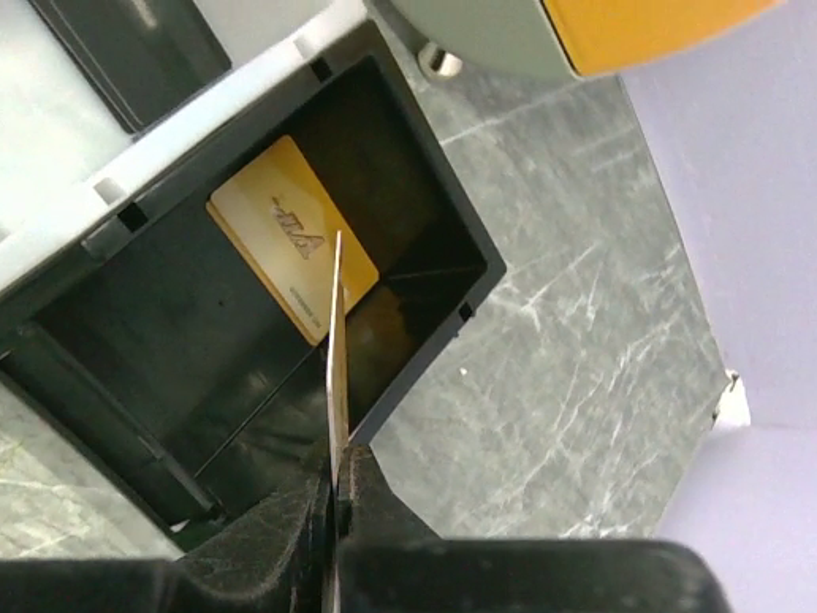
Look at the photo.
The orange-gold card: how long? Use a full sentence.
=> Tip to tip, the orange-gold card measures about 8.5 centimetres.
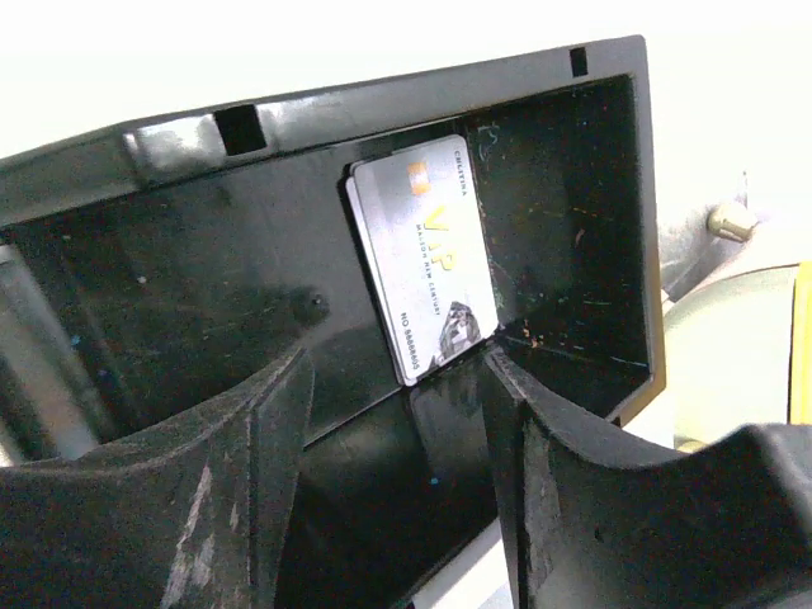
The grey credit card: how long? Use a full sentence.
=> Tip to tip, the grey credit card measures about 8.6 centimetres.
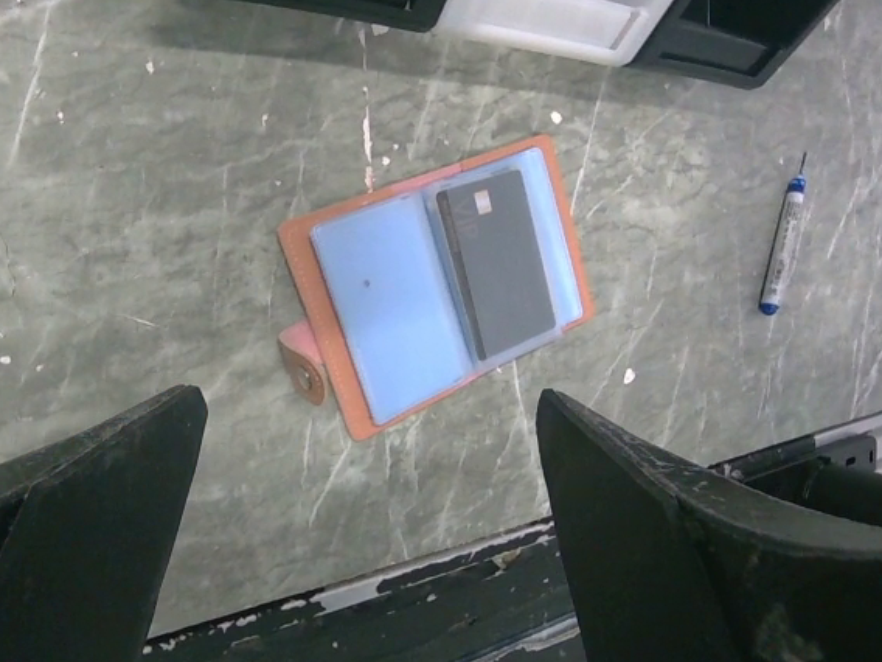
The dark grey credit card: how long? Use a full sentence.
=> Tip to tip, the dark grey credit card measures about 8.5 centimetres.
